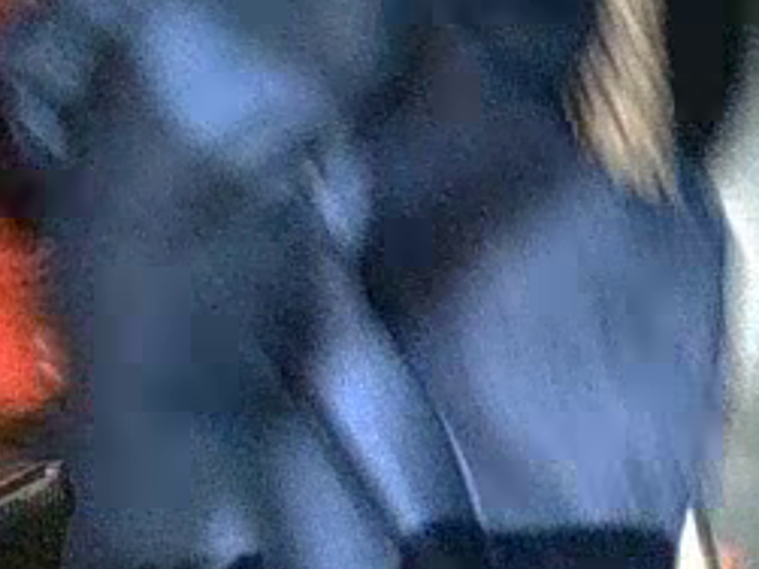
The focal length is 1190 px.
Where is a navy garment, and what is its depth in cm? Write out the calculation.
Pixel: (391, 422)
Edges: (63, 330), (720, 274)
Size in pixels = √((720 − 63)² + (330 − 274)²) = 659 px
Physical size ≈ 11.3 cm
Distance from the camera = focal length × physical size / size in pixels = 1190 × 11.3 / 659 = 20.4 cm
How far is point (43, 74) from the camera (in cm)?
21.2
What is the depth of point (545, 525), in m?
0.201
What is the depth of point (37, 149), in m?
0.211
